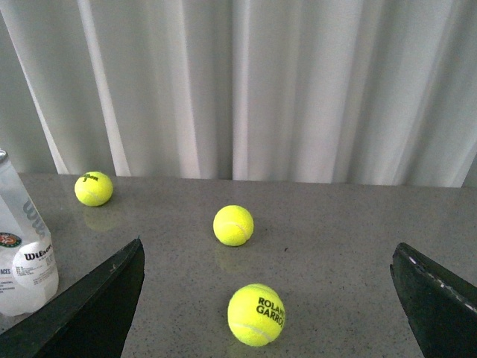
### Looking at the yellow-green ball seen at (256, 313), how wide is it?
6 cm

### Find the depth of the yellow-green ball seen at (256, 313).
32 cm

